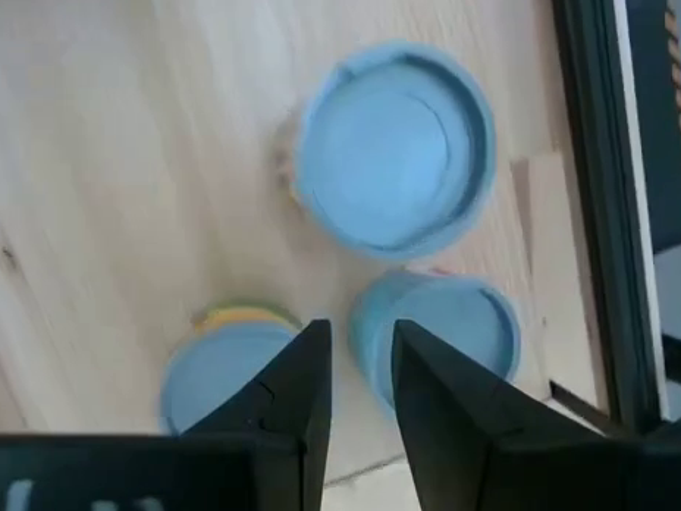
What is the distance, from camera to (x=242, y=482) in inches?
1.40

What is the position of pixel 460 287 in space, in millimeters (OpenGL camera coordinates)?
(45, -12, -184)

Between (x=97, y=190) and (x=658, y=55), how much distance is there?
4.743 feet

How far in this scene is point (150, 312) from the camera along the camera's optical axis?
190 mm

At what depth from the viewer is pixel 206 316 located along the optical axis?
19.6 centimetres

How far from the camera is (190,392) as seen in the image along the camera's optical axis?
164 mm

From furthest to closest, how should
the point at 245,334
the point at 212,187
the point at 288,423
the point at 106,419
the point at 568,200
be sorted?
the point at 568,200 → the point at 106,419 → the point at 212,187 → the point at 245,334 → the point at 288,423

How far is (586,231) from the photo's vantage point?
0.281m

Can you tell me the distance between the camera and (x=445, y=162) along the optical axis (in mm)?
150

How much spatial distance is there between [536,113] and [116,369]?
24.5 centimetres

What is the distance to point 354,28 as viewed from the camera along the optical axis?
0.641 feet

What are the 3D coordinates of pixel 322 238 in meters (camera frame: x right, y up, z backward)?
(-0.008, 0.007, -0.203)

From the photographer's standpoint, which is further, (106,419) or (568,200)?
(568,200)

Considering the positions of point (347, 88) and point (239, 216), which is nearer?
point (347, 88)

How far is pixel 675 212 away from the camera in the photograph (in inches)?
51.25

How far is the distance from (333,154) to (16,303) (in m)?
0.174

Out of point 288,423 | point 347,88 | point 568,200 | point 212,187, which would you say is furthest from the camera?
point 568,200

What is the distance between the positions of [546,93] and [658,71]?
1.238m

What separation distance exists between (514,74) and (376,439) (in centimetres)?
20.0

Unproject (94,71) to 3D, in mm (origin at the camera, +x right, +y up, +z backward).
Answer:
(-91, 68, -172)

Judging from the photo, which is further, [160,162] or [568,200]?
[568,200]

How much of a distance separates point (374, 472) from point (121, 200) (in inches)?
6.63

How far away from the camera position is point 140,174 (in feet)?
0.595
